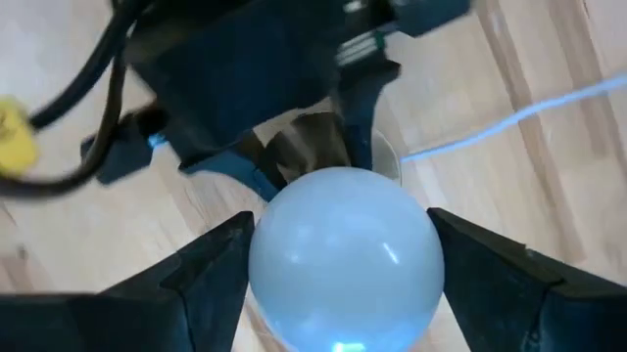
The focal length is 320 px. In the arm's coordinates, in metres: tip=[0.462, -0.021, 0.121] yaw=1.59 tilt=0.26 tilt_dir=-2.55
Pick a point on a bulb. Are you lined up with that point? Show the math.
Bulb: at (343, 255)
Spot straight below the gripper: (341, 229)
Gap right in the picture ~ 0.002 m
Gap up in the picture ~ 0.002 m
Picture right, in the arm's axes = (cos(yaw), sin(yaw)) = (cos(1.59), sin(1.59)) = (-0.019, 1.000)
Picture up, in the arm's axes = (-sin(yaw), cos(yaw)) = (-1.000, -0.019)
Move = gap right * picture right + gap up * picture up = 0.002 * (-0.019, 1.000) + 0.002 * (-1.000, -0.019) = (-0.002, 0.002) m
Target = tip + move = (0.462, -0.021) + (-0.002, 0.002) = (0.460, -0.019) m
Distance to move = sqrt((-0.002)**2 + 0.002**2) = 0.003 m
Lined up (within 0.02 m)? 0.003 < 0.02, so yes
